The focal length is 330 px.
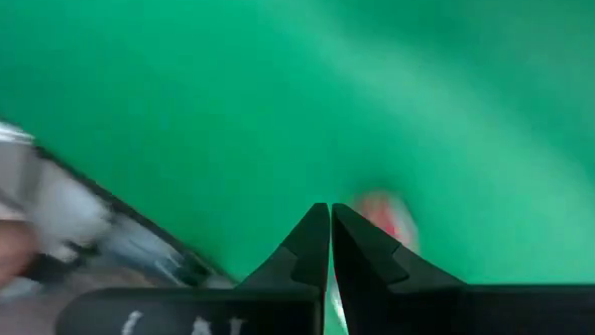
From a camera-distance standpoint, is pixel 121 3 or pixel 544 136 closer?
pixel 544 136

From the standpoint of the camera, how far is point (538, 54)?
0.803 ft

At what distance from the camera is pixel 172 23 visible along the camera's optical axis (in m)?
0.325

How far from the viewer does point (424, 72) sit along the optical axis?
27.4 centimetres

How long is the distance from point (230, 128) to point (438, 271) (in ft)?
1.047

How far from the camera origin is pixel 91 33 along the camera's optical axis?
361 mm

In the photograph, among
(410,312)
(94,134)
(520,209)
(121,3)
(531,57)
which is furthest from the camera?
(94,134)

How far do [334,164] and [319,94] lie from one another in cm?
7.5

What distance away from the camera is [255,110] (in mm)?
340

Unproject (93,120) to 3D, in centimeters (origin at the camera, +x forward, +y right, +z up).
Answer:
(41.8, -25.9, 6.0)

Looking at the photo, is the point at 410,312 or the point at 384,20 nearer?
the point at 410,312

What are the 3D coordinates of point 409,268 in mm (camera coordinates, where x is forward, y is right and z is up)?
(64, 22, -20)

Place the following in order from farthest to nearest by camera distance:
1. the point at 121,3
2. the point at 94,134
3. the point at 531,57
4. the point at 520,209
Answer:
the point at 94,134, the point at 121,3, the point at 520,209, the point at 531,57

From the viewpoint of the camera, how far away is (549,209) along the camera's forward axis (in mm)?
294

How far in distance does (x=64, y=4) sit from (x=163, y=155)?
0.193 meters

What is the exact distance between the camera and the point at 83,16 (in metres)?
0.355

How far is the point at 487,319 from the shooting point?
0.034m

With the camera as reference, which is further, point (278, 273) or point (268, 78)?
point (268, 78)

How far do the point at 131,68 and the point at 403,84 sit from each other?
0.291 m

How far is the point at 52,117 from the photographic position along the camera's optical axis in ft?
1.440

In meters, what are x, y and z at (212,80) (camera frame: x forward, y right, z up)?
(0.340, -0.088, 0.091)

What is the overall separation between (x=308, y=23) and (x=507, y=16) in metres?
0.156

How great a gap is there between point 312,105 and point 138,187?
0.277 m
